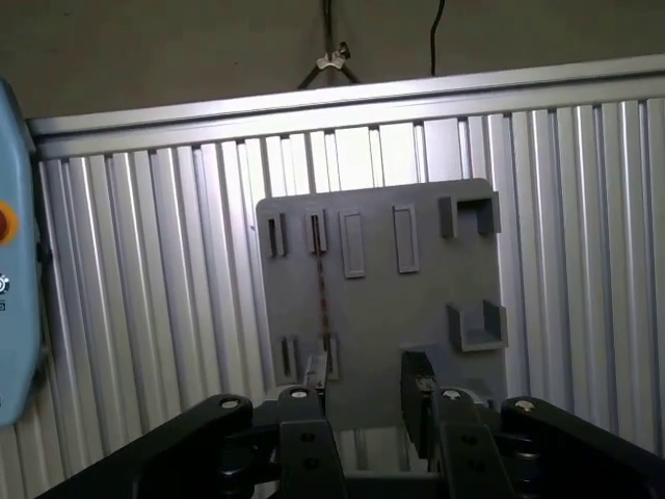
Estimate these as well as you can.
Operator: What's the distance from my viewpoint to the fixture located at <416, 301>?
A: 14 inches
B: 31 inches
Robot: A
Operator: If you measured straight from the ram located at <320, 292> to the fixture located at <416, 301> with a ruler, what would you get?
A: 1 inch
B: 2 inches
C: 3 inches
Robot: C
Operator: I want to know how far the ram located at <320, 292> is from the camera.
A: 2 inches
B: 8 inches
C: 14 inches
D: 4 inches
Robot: C
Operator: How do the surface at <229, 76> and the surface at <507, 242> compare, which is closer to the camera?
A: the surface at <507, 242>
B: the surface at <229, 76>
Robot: A
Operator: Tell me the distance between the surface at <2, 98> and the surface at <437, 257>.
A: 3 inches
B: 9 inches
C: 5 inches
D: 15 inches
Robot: D
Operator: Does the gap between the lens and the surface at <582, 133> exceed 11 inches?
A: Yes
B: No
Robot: A
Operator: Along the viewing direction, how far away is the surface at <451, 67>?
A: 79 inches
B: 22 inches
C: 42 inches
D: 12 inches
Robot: C
